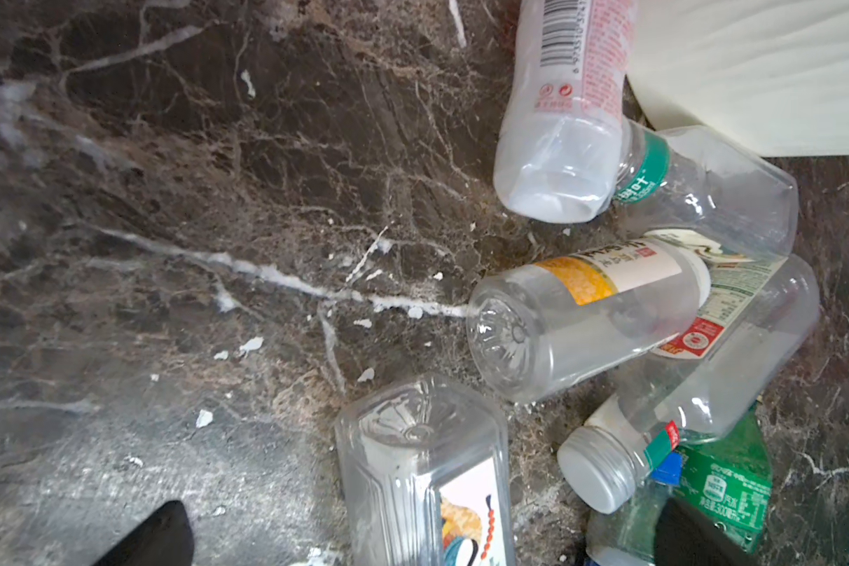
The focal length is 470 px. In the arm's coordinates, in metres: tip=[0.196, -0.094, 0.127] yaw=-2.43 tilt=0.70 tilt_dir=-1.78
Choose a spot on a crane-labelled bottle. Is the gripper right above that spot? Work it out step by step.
Crane-labelled bottle: at (430, 526)
Where the gripper would land: (261, 374)
Offset right in the picture ≈ 0.040 m
Offset up in the picture ≈ -0.042 m
Picture right, in the arm's axes = (cos(yaw), sin(yaw)) = (cos(-2.43), sin(-2.43)) = (-0.757, -0.653)
Picture up, in the arm's axes = (-sin(yaw), cos(yaw)) = (0.653, -0.757)
Move = offset right * picture right + offset up * picture up = 0.040 * (-0.757, -0.653) + (-0.042) * (0.653, -0.757) = (-0.058, 0.006) m
Goal = tip + move = (0.196, -0.094) + (-0.058, 0.006) = (0.138, -0.088) m
Length of the move = sqrt((-0.058)^2 + 0.006^2) = 0.058 m
Lined up (within 0.02 m)? 0.058 >= 0.02, so no
